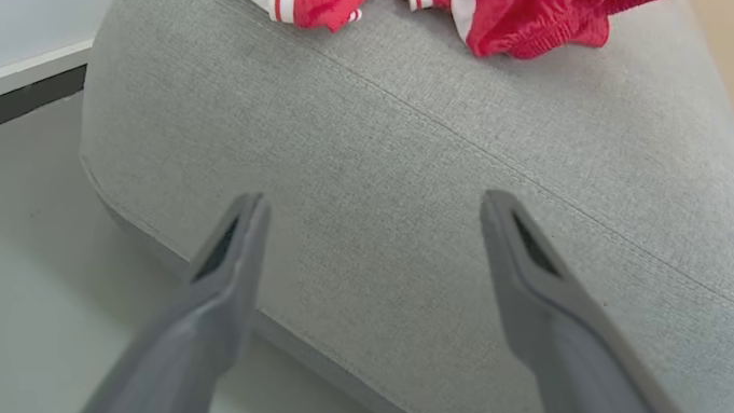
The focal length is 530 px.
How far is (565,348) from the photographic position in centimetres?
7.2

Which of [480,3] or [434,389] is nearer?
[480,3]

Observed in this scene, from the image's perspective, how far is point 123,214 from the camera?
0.445 meters

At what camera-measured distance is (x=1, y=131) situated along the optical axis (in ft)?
1.967

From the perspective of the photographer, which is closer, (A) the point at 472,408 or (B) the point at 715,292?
(B) the point at 715,292

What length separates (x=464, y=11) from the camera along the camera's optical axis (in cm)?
35.4

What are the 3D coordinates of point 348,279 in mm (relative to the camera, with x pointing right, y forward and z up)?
(-13, 378, -51)

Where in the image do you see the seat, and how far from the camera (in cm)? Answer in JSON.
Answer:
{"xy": [426, 163], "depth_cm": 33.4}

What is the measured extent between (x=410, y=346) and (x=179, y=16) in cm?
28.4

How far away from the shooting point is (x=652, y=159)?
1.174ft

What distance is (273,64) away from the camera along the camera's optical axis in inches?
13.42

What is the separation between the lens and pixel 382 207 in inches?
13.56

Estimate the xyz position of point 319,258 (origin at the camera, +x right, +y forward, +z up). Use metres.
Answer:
(-0.034, 0.378, -0.036)

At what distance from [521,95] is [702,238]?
148 mm

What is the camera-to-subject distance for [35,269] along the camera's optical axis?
0.506 m

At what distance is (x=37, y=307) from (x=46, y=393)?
0.276 ft

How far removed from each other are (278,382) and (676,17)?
600 mm

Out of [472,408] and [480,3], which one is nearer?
[480,3]
